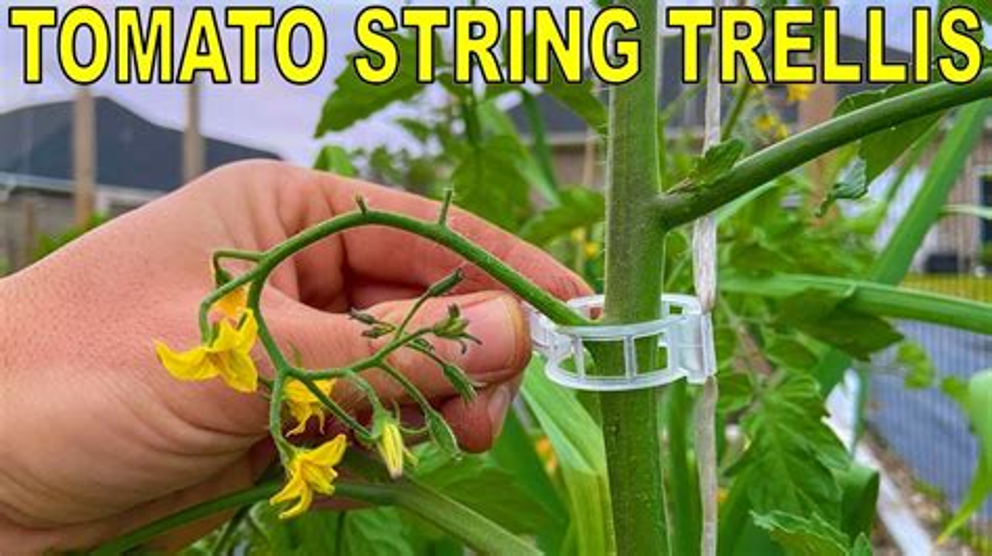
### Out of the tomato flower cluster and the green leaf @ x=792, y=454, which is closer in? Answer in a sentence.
When the tomato flower cluster and the green leaf @ x=792, y=454 are compared by distance to the camera, the closer is the tomato flower cluster.

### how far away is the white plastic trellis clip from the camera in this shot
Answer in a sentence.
The distance between the lens and the white plastic trellis clip is 37.2 cm.

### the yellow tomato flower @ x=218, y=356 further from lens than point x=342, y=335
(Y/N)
N

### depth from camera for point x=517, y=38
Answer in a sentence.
Point x=517, y=38 appears at a camera distance of 56.6 cm.

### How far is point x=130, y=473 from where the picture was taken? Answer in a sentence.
The distance between the lens and point x=130, y=473 is 43.6 cm.

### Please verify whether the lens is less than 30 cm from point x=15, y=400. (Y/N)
N

